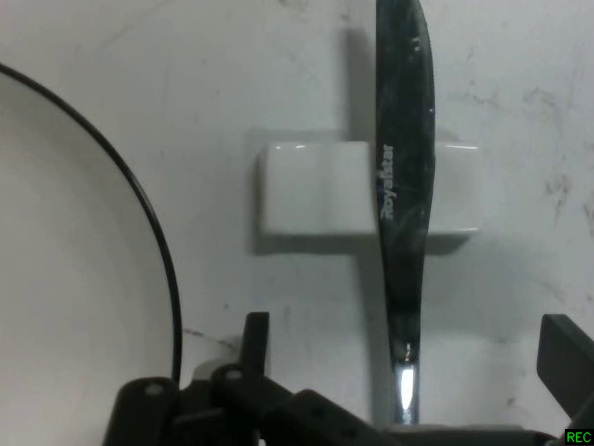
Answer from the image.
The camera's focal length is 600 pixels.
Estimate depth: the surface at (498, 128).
About 21.0 cm.
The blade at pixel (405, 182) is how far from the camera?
About 18.7 cm.
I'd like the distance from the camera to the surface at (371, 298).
About 20.6 cm.
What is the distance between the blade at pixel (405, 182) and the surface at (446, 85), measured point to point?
About 4.6 cm.
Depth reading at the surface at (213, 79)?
About 20.8 cm.
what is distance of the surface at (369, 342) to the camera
About 20.5 cm.
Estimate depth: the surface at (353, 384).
About 20.4 cm.
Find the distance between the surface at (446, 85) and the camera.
About 21.0 cm.
